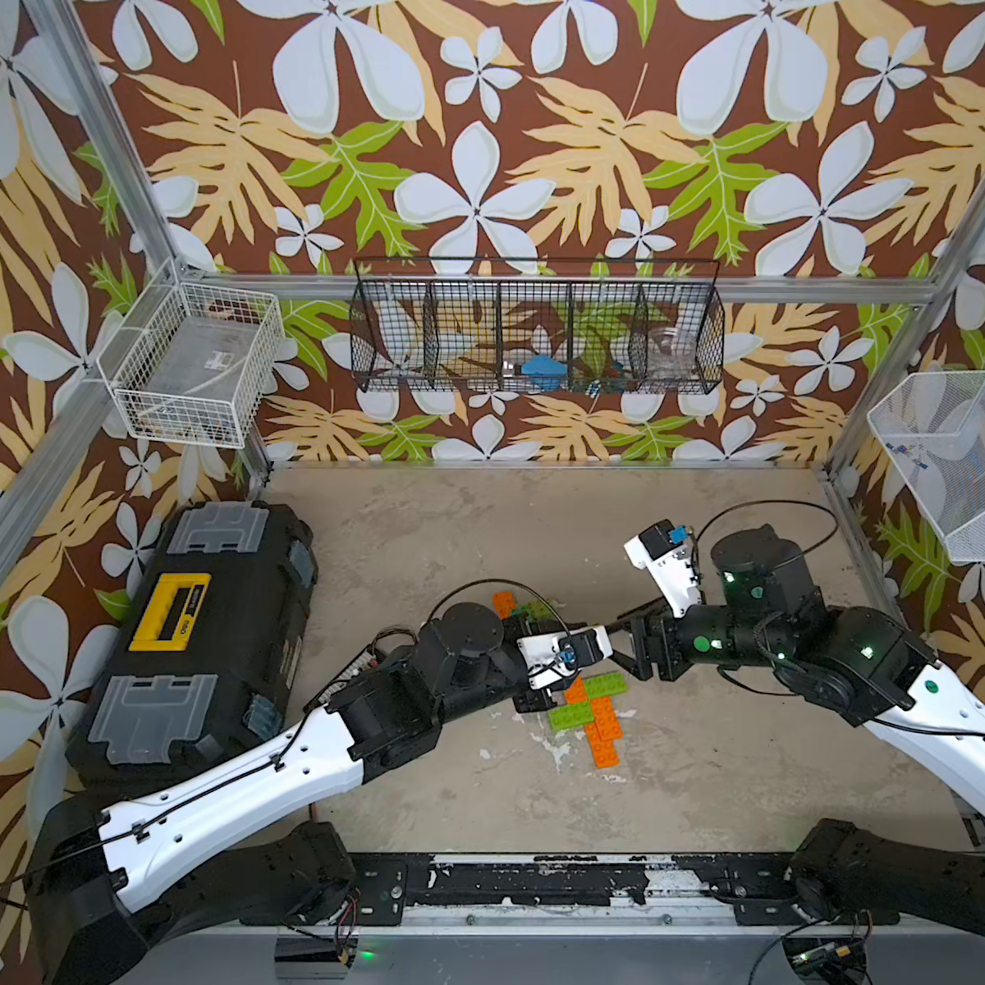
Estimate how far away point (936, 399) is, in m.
0.980
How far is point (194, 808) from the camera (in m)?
0.442
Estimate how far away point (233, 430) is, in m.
0.807
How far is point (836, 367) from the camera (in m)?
1.092
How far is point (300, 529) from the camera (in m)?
0.960
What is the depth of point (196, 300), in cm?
93.6
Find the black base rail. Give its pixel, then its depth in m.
(761, 888), 0.757 m
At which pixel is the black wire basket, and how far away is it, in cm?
(622, 326), 98.8 cm
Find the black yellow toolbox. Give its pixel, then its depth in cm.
(199, 677), 74.4 cm
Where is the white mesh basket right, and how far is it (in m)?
(974, 451), 0.895 m
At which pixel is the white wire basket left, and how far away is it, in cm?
(188, 364), 86.8 cm
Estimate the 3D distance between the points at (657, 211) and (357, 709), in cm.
79.3
